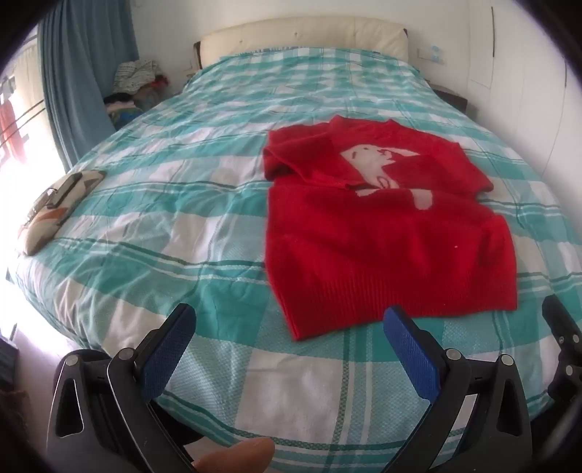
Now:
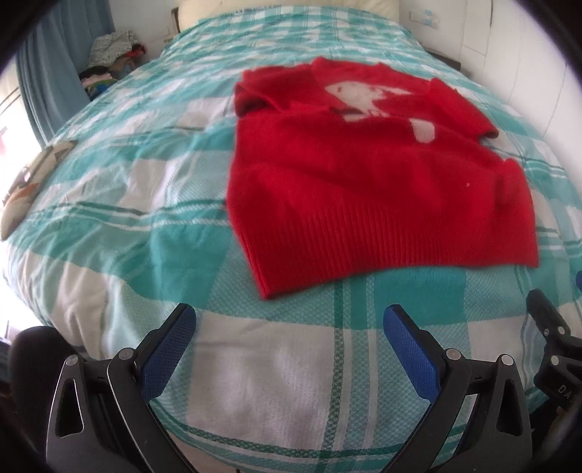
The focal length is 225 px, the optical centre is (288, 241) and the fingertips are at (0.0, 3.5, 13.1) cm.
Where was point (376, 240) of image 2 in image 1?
[375, 300]
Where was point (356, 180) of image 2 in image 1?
[364, 251]
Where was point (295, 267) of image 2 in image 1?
[317, 319]
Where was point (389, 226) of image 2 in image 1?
[386, 289]
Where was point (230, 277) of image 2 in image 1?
[270, 324]
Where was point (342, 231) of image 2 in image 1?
[351, 294]
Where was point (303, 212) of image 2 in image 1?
[324, 279]
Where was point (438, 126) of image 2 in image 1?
[436, 192]
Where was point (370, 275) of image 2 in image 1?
[370, 324]
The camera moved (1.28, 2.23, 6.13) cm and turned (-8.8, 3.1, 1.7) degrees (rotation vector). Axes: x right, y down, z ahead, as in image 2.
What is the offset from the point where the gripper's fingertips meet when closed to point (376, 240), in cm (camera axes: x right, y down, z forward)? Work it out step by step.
Same point in image 1: (375, 300)
Lens distortion: too large to triangulate
Depth ≈ 14.4 cm
Right of the camera ≈ 5.9 cm
Down from the camera ≈ -0.1 cm
Offset = (right, down, depth) - fingertips = (5.9, -0.1, 14.4) - (0.0, 3.5, 13.1) = (5.9, -3.6, 1.3) cm
If I closed now, would that point be between the fingertips? no
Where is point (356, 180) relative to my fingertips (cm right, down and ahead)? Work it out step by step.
Same point in image 1: (364, 251)
Lens distortion: too large to triangulate
Depth ≈ 17.3 cm
Right of the camera ≈ 5.6 cm
Down from the camera ≈ -5.0 cm
Offset = (right, down, depth) - fingertips = (5.6, -5.0, 17.3) - (0.0, 3.5, 13.1) = (5.6, -8.5, 4.2) cm
If I closed now, would that point be between the fingertips? no
